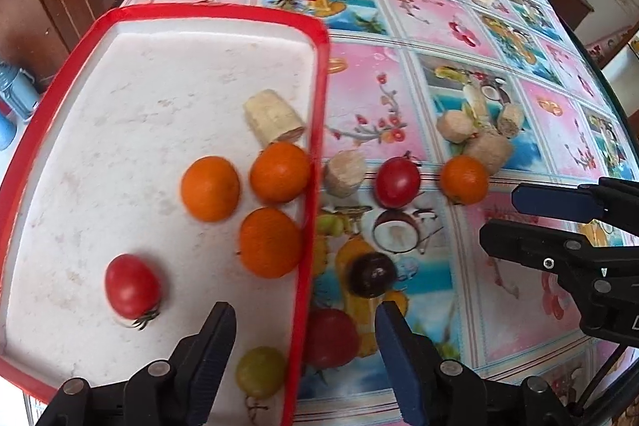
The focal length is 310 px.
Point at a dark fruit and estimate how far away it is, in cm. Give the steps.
Position in the image: (371, 275)
Edge pixels: (348, 274), (396, 274)
Span in the image = 396 - 348 = 48 px
Actual span ≈ 2.7 cm
Depth = focal length × actual span / span in the image = 310 × 2.7 / 48 = 17.4 cm
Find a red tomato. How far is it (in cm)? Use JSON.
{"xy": [132, 284], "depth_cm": 13.3}
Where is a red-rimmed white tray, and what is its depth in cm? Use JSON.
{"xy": [151, 92], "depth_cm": 19.7}
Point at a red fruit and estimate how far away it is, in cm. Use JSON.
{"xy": [399, 175], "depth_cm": 17.9}
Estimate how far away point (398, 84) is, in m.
0.24
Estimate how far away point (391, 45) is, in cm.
25.3
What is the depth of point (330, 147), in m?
0.21
